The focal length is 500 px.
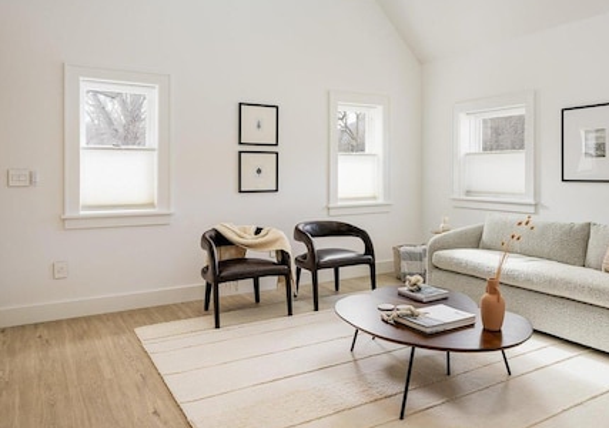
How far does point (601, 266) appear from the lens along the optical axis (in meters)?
3.54

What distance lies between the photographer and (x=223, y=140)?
4.86 meters

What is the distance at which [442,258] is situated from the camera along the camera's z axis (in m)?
4.43

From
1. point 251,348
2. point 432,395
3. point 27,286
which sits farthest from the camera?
point 27,286

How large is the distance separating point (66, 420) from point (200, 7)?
3537mm

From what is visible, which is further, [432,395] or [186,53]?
[186,53]

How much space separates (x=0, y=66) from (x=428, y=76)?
4.19 metres

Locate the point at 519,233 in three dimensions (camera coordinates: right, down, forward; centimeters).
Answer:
(191, 17, 430)

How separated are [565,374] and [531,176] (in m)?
2.33

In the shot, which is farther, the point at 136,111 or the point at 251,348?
the point at 136,111

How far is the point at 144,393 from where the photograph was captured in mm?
2938

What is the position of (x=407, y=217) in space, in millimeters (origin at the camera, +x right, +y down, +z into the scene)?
(1242, 40, 5962)

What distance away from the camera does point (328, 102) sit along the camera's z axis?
535 cm

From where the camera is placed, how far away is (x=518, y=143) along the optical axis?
4898 mm

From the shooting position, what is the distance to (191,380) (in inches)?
120

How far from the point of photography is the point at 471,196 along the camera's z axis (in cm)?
543

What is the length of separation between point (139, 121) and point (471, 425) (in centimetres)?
371

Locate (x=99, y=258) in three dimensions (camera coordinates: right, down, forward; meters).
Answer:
(-1.70, 0.37, 4.49)

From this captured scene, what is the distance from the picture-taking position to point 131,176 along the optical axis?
4642mm

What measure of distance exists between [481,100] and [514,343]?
11.0 ft

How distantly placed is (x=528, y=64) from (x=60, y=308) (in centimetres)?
466

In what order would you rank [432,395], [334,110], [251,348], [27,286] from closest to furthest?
[432,395], [251,348], [27,286], [334,110]

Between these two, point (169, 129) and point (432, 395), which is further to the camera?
point (169, 129)
